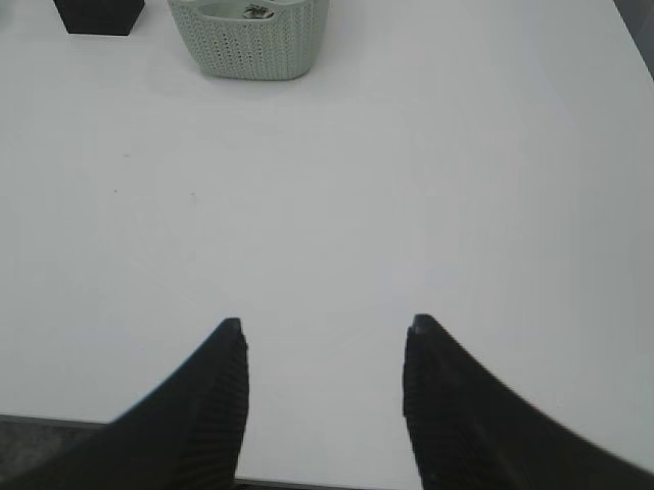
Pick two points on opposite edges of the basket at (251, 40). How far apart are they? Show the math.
Physical size ≈ 13.7 cm
Opposite edges: (183, 40), (322, 40)
Size in pixels = 322 − 183 = 139 px
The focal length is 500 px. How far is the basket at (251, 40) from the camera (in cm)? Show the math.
Depth = focal length × physical size / size in pixels = 500 × 13.7 / 139 = 49.3 cm
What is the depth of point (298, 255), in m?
0.395
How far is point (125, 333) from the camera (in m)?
0.357
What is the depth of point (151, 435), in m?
0.072
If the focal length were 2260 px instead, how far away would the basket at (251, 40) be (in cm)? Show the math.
Depth = focal length × physical size / size in pixels = 2260 × 13.7 / 139 = 222.7 cm
